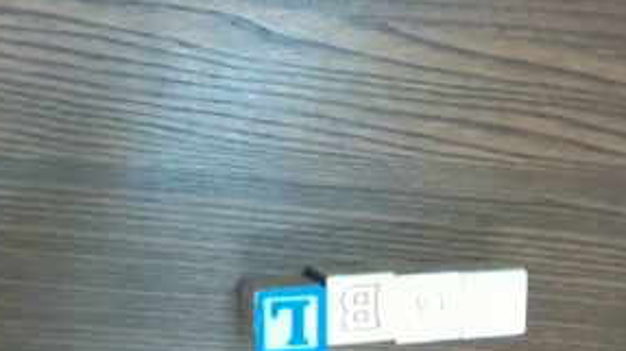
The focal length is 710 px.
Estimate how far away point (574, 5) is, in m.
0.325
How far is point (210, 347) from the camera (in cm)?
31.5
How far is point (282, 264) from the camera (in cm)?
31.6
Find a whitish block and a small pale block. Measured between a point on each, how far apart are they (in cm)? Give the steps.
Whitish block: pixel (494, 288), depth ≈ 30.4 cm
Small pale block: pixel (358, 291), depth ≈ 29.3 cm
Gap across the image ≈ 6.0 cm
Depth gap = 30.4 - 29.3 = 1.1 cm
Straight-line distance = √(gap across the image² + depth gap²) = √(6.0² + 1.1²) = 6.1 cm
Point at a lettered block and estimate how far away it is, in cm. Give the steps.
Pixel: (284, 308)
Opposite edges: (251, 321), (323, 321)
Apparent span = 323 - 251 = 72 px
True span ≈ 3.0 cm
Depth = focal length × true span / apparent span = 710 × 3.0 / 72 = 29.6 cm
